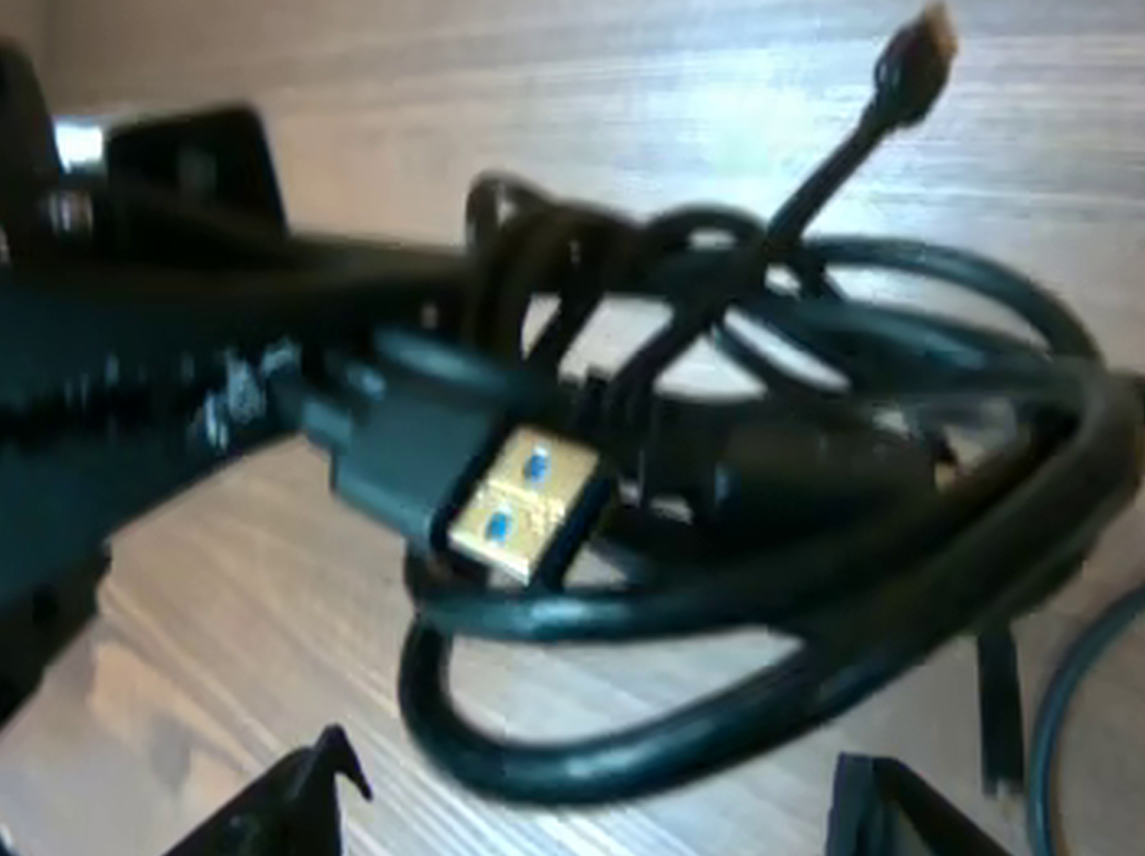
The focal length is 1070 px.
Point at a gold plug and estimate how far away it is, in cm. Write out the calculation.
Pixel: (513, 509)
Edges: (484, 561), (559, 438)
Apparent size = √((559 − 484)² + (561 − 438)²) = 144 px
True size ≈ 1.7 cm
Distance from the camera = focal length × true size ÷ apparent size = 1070 × 1.7 ÷ 144 = 12.6 cm
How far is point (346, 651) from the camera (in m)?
0.490
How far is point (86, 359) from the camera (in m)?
0.128
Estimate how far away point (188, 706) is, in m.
0.583
